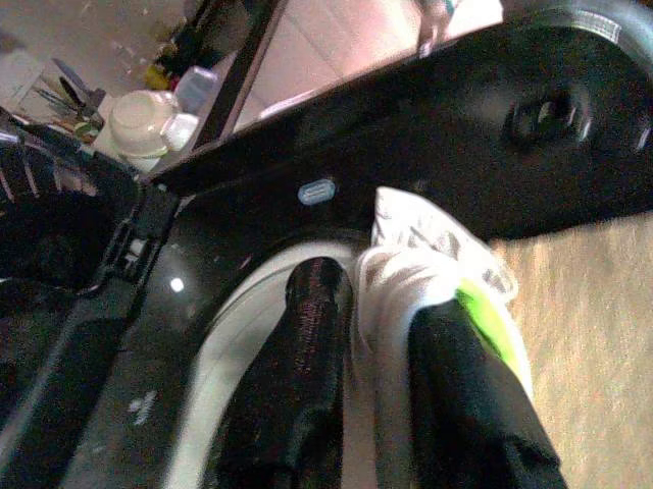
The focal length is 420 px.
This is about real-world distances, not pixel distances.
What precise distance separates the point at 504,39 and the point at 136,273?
1.192ft

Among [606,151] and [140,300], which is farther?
[140,300]

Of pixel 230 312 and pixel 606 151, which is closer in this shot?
pixel 606 151

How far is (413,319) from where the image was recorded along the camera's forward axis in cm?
7.5

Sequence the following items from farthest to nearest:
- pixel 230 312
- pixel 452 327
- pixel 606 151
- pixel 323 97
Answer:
pixel 230 312, pixel 323 97, pixel 606 151, pixel 452 327

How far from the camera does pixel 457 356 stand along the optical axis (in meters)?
0.06

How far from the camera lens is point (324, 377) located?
0.205 ft

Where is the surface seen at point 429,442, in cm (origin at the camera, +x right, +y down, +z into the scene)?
(1.5, 3.1, 6.3)

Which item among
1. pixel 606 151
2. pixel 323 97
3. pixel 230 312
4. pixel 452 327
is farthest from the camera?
pixel 230 312

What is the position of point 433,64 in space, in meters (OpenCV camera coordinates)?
(0.063, -0.109, 0.252)

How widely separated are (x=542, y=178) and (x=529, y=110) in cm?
3.9

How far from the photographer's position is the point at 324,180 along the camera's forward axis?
34.2 cm

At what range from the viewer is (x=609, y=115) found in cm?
21.0

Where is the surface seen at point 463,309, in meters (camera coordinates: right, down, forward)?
(0.024, 0.012, 0.075)

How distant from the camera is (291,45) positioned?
807 mm

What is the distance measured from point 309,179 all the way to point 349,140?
0.191 feet

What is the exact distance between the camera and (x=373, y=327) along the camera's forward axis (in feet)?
0.28

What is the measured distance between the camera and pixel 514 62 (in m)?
0.23

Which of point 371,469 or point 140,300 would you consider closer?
point 371,469

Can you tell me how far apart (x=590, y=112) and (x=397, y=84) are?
11.2 cm

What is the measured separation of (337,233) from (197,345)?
20.3 cm

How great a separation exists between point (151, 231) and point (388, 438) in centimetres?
39.3

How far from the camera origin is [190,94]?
0.85 meters
